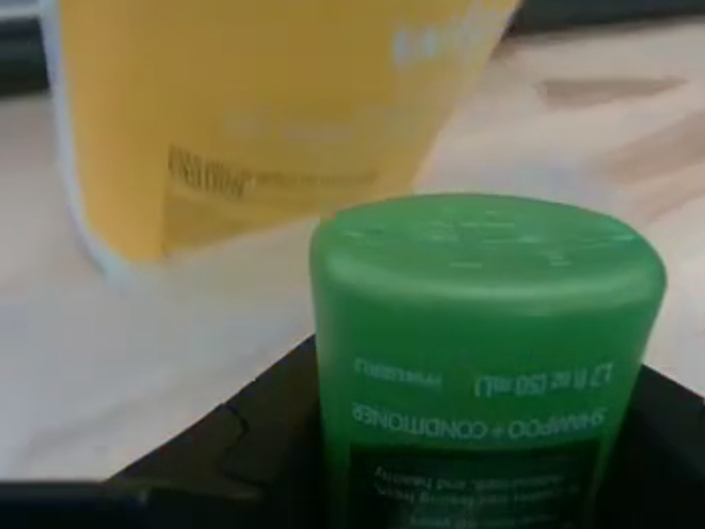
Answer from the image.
which farther the spot at x=673, y=161 vs the spot at x=541, y=519: The spot at x=673, y=161
depth of the spot at x=17, y=29: 0.24 meters
the spot at x=304, y=175 distance from viewpoint: 0.15 meters
the spot at x=246, y=13 camera depth: 0.11 meters
less depth (the spot at x=69, y=15 vs the spot at x=138, y=452): The spot at x=69, y=15
